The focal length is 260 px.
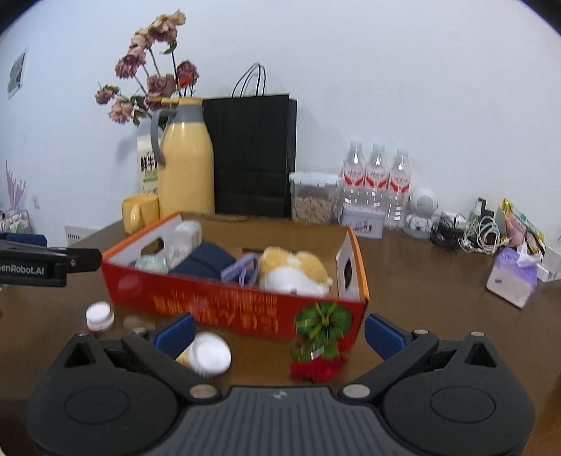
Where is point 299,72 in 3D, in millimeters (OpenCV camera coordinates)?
(52, -499, 594)

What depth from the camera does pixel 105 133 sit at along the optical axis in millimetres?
797

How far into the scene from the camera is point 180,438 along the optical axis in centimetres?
3.9

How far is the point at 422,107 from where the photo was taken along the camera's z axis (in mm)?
553

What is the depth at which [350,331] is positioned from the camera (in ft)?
0.838

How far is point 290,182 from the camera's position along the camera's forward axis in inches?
24.08

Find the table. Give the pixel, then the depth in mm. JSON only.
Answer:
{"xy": [421, 298], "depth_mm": 370}

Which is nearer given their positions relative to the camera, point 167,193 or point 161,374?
point 161,374

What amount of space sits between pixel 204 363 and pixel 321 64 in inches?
28.84

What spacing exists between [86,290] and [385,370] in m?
0.437

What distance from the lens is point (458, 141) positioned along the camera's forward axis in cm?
56.0

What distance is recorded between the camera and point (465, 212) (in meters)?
0.633

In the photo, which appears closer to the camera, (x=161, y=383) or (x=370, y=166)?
(x=161, y=383)

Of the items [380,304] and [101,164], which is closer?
[380,304]

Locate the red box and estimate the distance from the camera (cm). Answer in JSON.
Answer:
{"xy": [231, 309], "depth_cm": 26.7}

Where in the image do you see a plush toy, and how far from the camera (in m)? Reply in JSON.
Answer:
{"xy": [295, 272], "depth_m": 0.299}

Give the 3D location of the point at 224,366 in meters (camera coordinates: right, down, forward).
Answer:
(-0.053, 0.107, 0.228)

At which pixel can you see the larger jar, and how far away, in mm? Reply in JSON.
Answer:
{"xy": [209, 354], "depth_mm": 229}

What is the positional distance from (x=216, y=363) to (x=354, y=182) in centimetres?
56.3

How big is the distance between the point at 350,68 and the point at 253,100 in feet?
0.932

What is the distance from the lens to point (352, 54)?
53.7 cm
